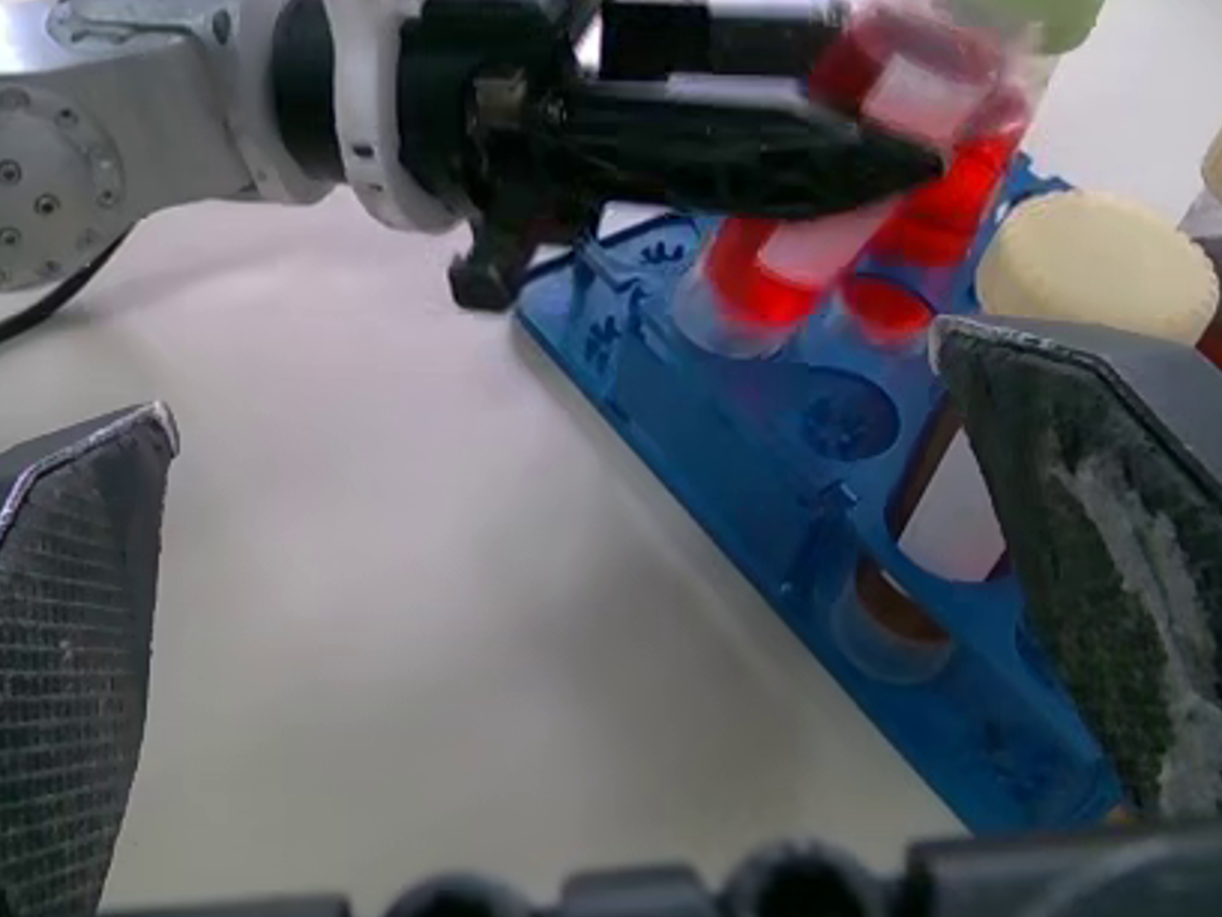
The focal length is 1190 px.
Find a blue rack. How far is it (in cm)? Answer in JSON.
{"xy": [783, 451], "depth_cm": 25.0}
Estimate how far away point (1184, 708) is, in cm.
6.9
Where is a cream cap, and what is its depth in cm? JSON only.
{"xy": [1076, 256], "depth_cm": 18.5}
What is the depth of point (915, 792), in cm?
25.1
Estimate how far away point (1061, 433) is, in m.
0.082
